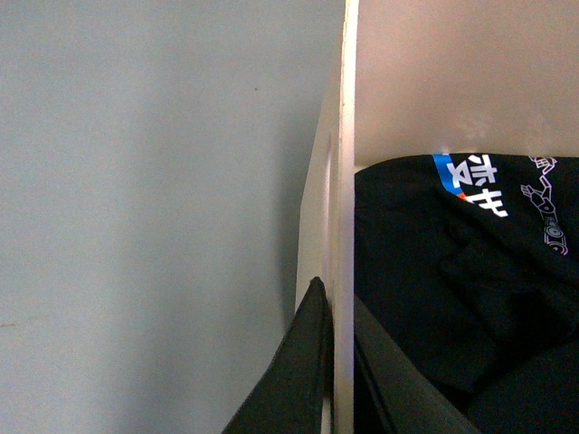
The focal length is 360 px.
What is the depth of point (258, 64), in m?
0.425
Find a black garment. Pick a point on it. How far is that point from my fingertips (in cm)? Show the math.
Where the fingertips would meet: at (320, 298), depth ≈ 10.2 cm
Black garment: at (471, 285), depth ≈ 26.4 cm
Ahead = object depth - fingertip depth = 26.4 - 10.2 = 16.2 cm
Right of the fingertips ≈ 12.6 cm
Down from the fingertips ≈ 2.5 cm
Straight-line distance = √(ahead² + right² + down²) = √(16.2² + 12.6² + 2.5²) = 20.7 cm
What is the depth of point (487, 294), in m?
0.260
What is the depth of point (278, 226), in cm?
35.3
